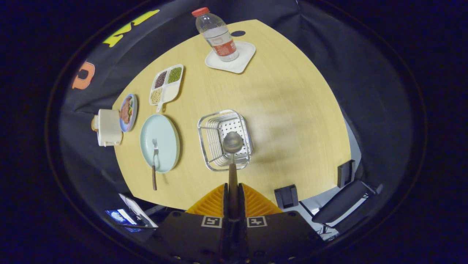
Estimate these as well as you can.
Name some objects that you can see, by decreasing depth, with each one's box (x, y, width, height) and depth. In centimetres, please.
- light blue plate: [140, 114, 40, 59], 33.1 cm
- white divided tray: [149, 64, 35, 48], 31.7 cm
- white square plate: [205, 41, 51, 33], 27.2 cm
- metal wire basket: [197, 110, 56, 61], 26.0 cm

